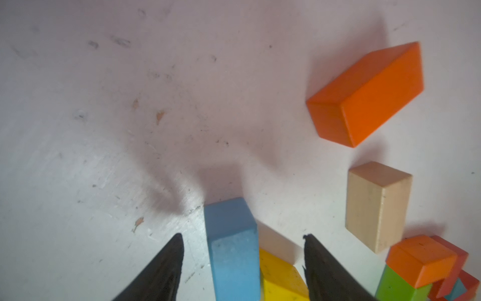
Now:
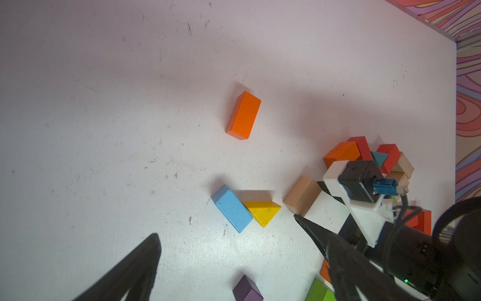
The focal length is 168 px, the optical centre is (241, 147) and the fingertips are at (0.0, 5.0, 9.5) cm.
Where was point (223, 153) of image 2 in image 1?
[276, 140]
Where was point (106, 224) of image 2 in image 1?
out of view
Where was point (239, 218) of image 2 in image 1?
[236, 287]
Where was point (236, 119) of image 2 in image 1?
[359, 94]
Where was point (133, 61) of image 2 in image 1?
out of view
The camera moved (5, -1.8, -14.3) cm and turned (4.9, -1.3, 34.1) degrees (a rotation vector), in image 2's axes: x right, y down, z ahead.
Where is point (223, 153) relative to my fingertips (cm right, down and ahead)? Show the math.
In image 1: (276, 140)
Lens distortion: small
Without the rotation = (276, 140) rotated by (-4.9, 1.3, -34.1) degrees = (274, 134)
Parallax in x = 274 - 223 = 51 px
Pixels from centre = 274 - 241 = 33 px
Depth = (focal length * move right - pixels from centre * move ahead) / parallax = (168 * 5 - 33 * (-14.3)) / 51 = (840 - (-471.9)) / 51 = 1311.9 / 51 = 25.7 cm
Right of the camera = (x - centre x) * depth / focal length = (223 - 241) * 25.7 / 168 = -2.8 cm
Down from the camera = (y - centre y) * depth / focal length = (153 - 147) * 25.7 / 168 = 0.9 cm
Offset = (right, down, depth) - fingertips = (-2.8, 0.9, 25.7) - (0.0, 5.0, 9.5) = (-2.8, -4.1, 16.2) cm
Between the fingers? no
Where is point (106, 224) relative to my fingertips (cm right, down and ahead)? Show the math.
In image 1: out of view, so can't triangulate
Depth by eye ~ 20.7 cm
Right of the camera ~ -16.6 cm
Down from the camera ~ 8.9 cm
Offset = (right, down, depth) - fingertips = (-16.6, 8.9, 20.7) - (0.0, 5.0, 9.5) = (-16.6, 3.9, 11.2) cm
Between the fingers? no
